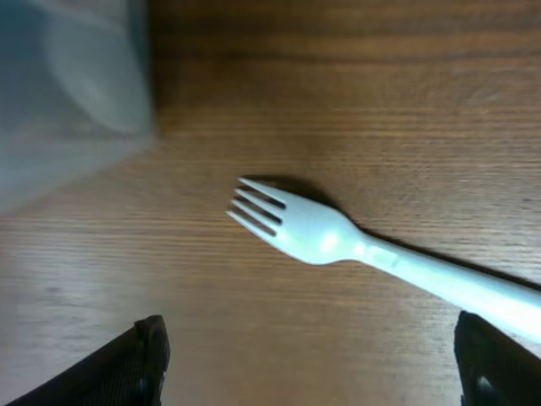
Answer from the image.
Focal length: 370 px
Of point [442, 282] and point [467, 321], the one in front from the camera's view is point [467, 321].
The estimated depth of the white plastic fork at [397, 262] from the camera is 6.0 in.
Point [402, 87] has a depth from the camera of 5.4 in.
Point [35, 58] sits 6.3 in from the camera.
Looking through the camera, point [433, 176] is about 5.6 in away.
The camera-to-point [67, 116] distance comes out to 6.5 in.
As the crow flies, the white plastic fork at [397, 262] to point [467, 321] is 2.6 in.
